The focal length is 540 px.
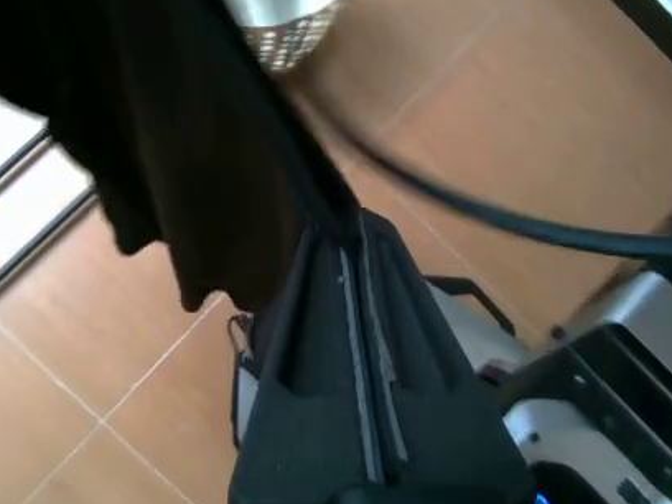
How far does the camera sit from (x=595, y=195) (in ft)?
4.43

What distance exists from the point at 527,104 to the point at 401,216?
43.7cm

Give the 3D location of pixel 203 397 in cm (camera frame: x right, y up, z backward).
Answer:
(-28.8, -31.6, -114.4)

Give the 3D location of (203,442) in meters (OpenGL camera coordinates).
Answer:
(-0.287, -0.410, -1.134)

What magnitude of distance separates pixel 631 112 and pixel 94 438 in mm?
1497

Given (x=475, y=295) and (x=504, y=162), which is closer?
(x=475, y=295)

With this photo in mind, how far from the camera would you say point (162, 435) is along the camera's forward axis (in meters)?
1.12

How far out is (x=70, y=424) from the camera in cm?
109.4

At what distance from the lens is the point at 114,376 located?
111.8 cm

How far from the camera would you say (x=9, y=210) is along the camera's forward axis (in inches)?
43.47

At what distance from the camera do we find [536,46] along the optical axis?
4.460 ft

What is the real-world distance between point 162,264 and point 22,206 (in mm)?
322

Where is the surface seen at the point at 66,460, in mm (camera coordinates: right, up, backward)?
(-566, -439, -1086)

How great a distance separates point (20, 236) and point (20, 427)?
402 mm

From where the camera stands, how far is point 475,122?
4.300 ft

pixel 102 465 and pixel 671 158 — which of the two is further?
pixel 671 158

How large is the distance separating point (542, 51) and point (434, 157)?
0.41 metres

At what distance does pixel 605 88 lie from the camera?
4.549 ft

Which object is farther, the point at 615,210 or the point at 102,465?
the point at 615,210

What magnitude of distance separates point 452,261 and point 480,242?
83 millimetres

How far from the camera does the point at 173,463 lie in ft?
3.68
